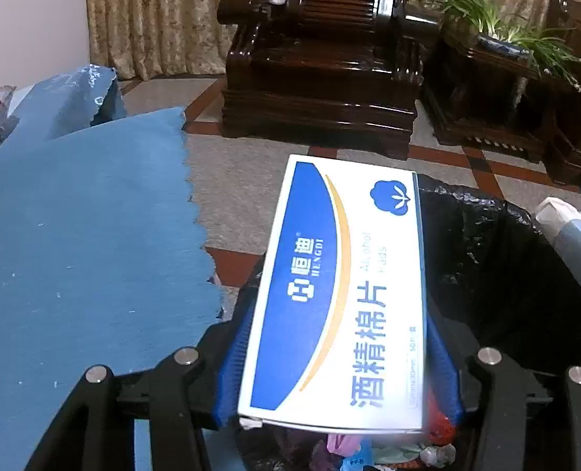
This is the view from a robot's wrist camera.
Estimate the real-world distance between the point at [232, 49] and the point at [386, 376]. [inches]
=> 51.6 inches
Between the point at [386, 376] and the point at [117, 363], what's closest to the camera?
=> the point at [386, 376]
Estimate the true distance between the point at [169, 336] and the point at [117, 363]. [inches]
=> 1.9 inches
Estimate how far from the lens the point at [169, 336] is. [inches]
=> 8.8 inches
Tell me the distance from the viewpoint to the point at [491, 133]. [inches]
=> 50.0 inches
